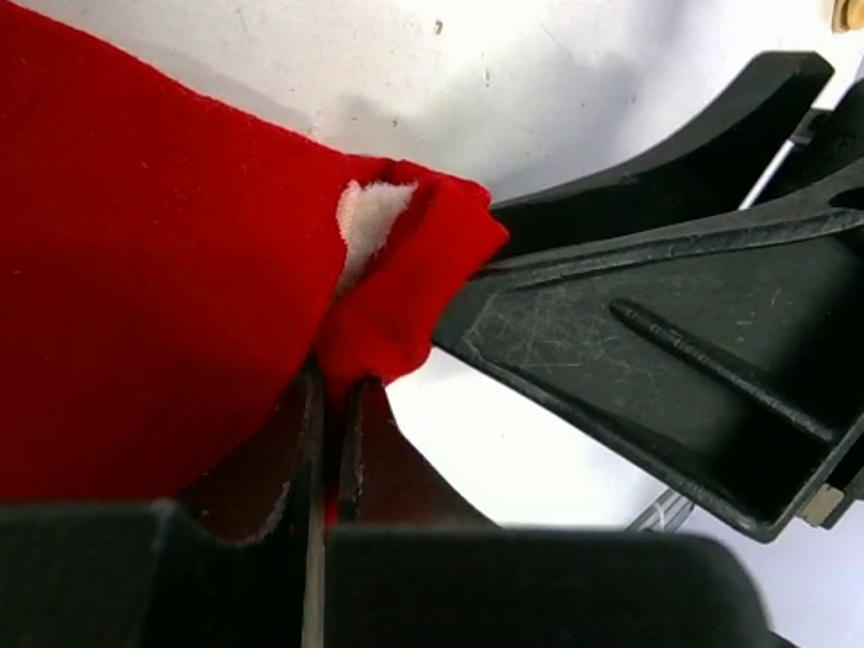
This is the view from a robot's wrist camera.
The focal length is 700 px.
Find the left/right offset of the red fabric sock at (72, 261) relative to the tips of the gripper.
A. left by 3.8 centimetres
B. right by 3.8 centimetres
A.
